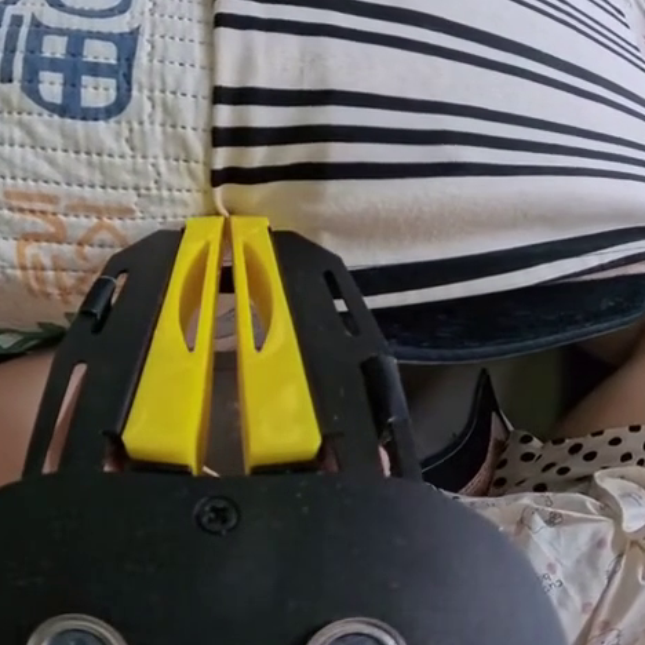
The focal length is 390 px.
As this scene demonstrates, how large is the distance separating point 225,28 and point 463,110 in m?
0.156

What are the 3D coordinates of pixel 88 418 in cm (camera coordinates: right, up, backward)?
(-4.2, -2.0, -6.4)

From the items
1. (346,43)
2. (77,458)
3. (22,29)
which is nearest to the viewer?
(77,458)

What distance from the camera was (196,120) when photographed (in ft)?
0.510

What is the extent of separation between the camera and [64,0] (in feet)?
0.387

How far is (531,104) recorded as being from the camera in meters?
0.249

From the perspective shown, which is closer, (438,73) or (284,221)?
(284,221)

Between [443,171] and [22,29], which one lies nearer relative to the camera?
[22,29]

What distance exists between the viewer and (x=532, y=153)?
0.245 m

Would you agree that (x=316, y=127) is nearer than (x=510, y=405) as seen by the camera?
Yes

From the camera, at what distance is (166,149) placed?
154 mm

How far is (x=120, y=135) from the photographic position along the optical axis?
0.143 metres

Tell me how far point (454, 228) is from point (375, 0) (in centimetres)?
15.4

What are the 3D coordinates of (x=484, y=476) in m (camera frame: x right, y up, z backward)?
(0.238, -0.229, -0.542)

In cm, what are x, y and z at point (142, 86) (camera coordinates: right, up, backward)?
(-8.1, 10.8, -14.2)

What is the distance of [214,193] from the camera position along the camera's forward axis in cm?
16.9

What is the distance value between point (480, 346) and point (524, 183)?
0.113 m

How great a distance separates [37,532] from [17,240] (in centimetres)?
15.8

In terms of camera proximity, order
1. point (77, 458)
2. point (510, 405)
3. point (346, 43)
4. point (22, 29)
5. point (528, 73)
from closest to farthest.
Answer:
1. point (77, 458)
2. point (22, 29)
3. point (346, 43)
4. point (528, 73)
5. point (510, 405)

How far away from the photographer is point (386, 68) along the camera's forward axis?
194 millimetres

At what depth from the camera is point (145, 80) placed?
0.142 metres

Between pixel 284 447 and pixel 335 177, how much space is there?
0.482 feet

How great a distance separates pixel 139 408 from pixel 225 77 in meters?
0.162
